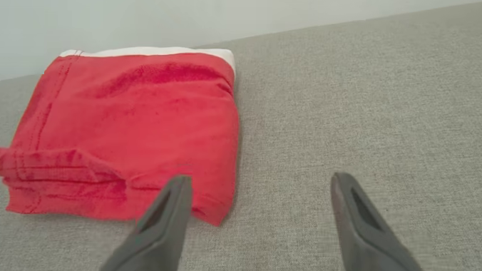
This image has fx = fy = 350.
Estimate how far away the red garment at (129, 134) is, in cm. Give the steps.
True span ≈ 16.2 cm
Edges: (17, 128), (237, 140)
Apparent span = √((237 - 17)² + (140 - 128)²) = 220 px
Distance from the camera = focal length · true span / apparent span = 350 · 16.2 / 220 = 25.8 cm
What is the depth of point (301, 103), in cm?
28.3
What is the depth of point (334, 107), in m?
0.272
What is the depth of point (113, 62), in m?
0.294
